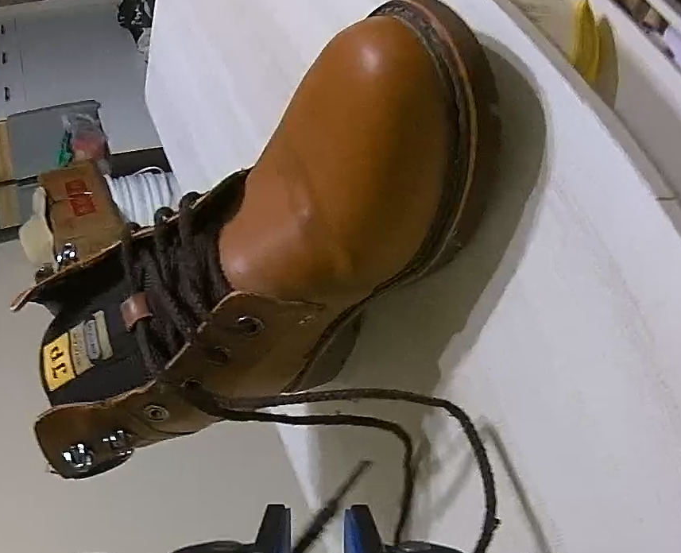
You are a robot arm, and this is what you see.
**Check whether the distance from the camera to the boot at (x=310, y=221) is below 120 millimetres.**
no

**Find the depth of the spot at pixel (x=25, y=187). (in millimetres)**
2208 millimetres, roughly.

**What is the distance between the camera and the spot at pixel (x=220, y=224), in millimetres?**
251 millimetres, roughly.

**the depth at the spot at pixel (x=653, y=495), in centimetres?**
I'd estimate 15 centimetres.

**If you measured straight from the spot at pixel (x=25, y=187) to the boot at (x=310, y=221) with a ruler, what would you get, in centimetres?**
About 241 centimetres apart.

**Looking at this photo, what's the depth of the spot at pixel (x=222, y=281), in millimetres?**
The camera is 234 millimetres from the spot at pixel (x=222, y=281).

